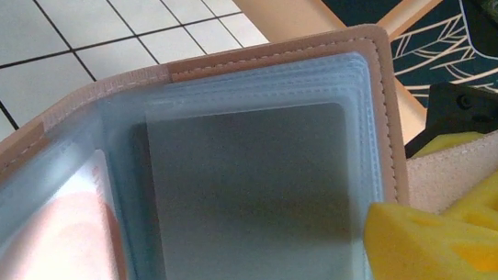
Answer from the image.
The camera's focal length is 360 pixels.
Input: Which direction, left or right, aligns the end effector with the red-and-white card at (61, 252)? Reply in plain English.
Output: With respect to the fingers, the red-and-white card at (61, 252) is located on the left.
